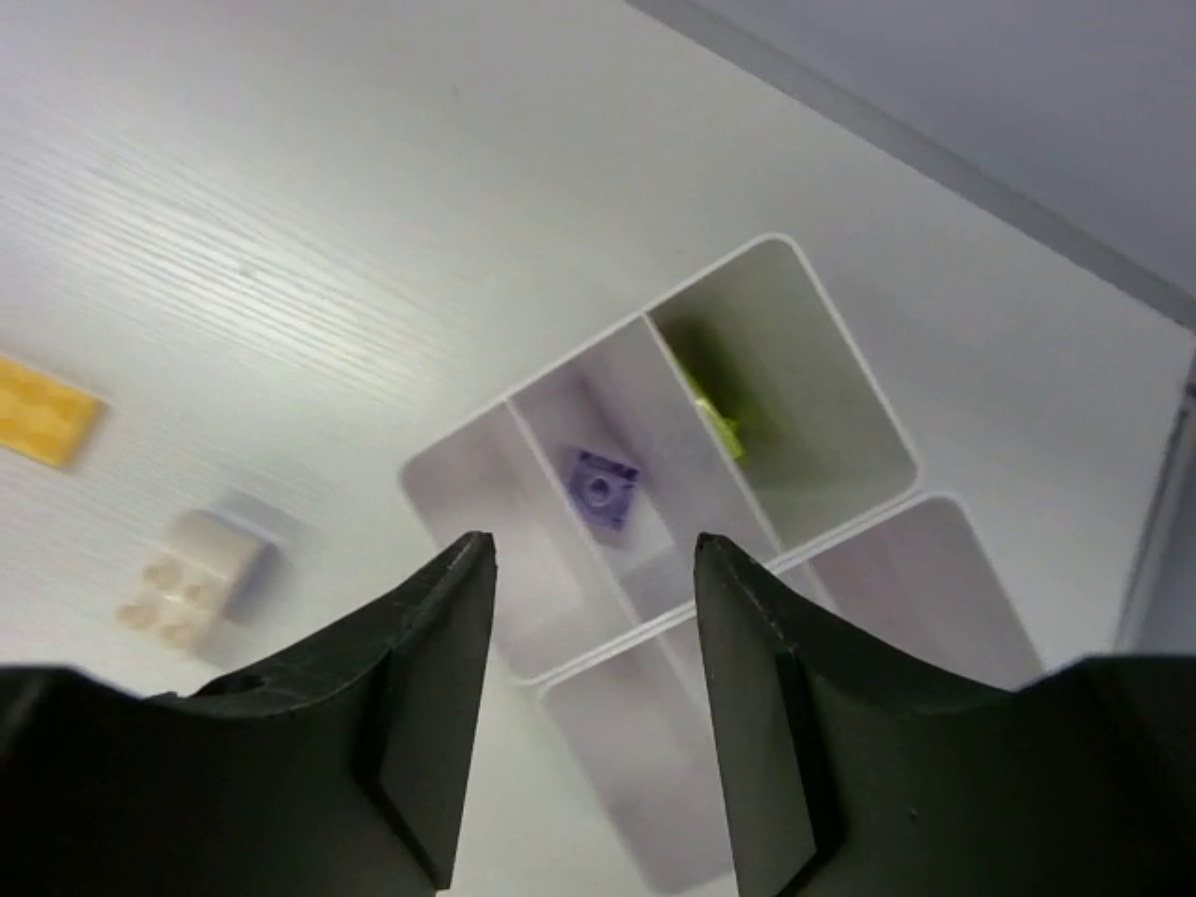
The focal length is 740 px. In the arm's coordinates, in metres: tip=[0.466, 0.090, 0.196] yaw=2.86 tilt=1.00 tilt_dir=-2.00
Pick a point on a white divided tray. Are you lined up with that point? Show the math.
White divided tray: pixel (935, 580)
Going straight down, the gripper lands at: (509, 544)
Gap right in the image ≈ 0.143 m
Gap up in the image ≈ -0.014 m
Image right, in the arm's axes = (cos(yaw), sin(yaw)) = (cos(2.86), sin(2.86)) = (-0.961, 0.278)
Image up, in the arm's axes = (-sin(yaw), cos(yaw)) = (-0.278, -0.961)
Move = gap right · image right + gap up · image up = 0.143 · (-0.961, 0.278) + (-0.014) · (-0.278, -0.961) = (-0.134, 0.053) m
Target = tip + move = (0.466, 0.090) + (-0.134, 0.053) = (0.332, 0.143) m
Length of the move = √((-0.134)² + 0.053²) = 0.144 m
Lined up (within 0.02 m)? 0.144 ≥ 0.02, so no
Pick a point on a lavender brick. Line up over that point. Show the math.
Lavender brick: pixel (602, 490)
Going straight down, the gripper lands at: (509, 544)
Gap right in the image ≈ 0.040 m
Gap up in the image ≈ 0.023 m
Image right, in the arm's axes = (cos(yaw), sin(yaw)) = (cos(2.86), sin(2.86)) = (-0.961, 0.278)
Image up, in the arm's axes = (-sin(yaw), cos(yaw)) = (-0.278, -0.961)
Move = gap right · image right + gap up · image up = 0.040 · (-0.961, 0.278) + 0.023 · (-0.278, -0.961) = (-0.045, -0.011) m
Target = tip + move = (0.466, 0.090) + (-0.045, -0.011) = (0.421, 0.079) m
Length of the move = √((-0.045)² + (-0.011)²) = 0.046 m
Lined up already (within 0.02 m)? 0.046 ≥ 0.02, so no
